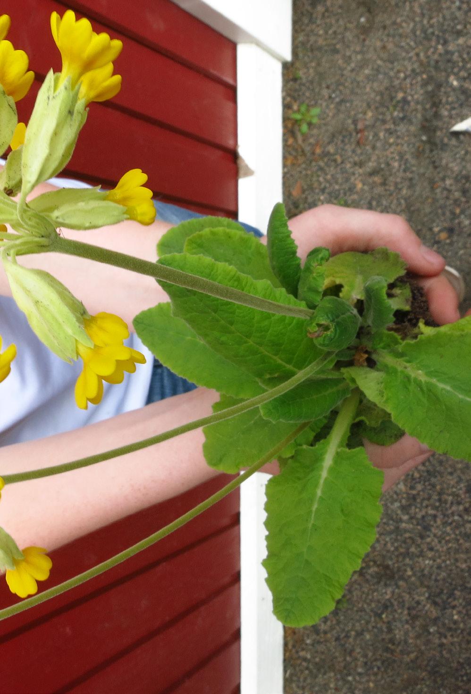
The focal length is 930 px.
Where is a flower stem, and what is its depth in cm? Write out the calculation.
Position in the image: (174, 278)
Opposite edges: (54, 240), (310, 317)
Span in the image = √((310 − 54)² + (317 − 240)²) = 267 px
True span ≈ 9.9 cm
Depth = focal length × true span ÷ span in the image = 930 × 9.9 ÷ 267 = 34.5 cm
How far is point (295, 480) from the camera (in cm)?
50.8
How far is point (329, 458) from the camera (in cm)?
50.2
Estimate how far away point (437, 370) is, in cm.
46.9
